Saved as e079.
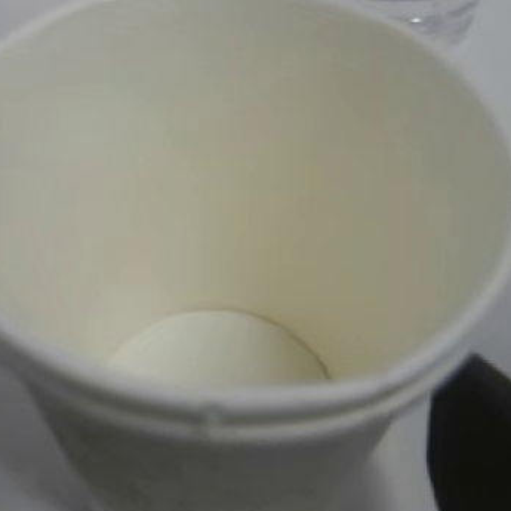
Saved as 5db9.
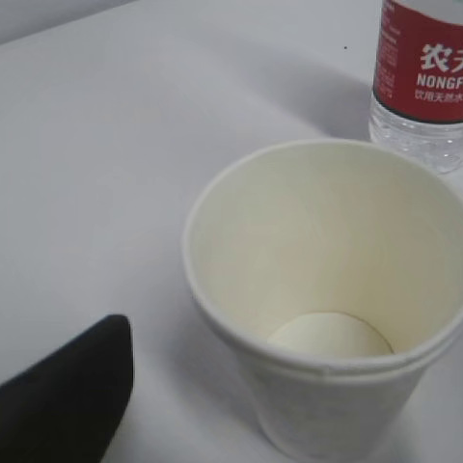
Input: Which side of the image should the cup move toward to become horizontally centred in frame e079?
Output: right
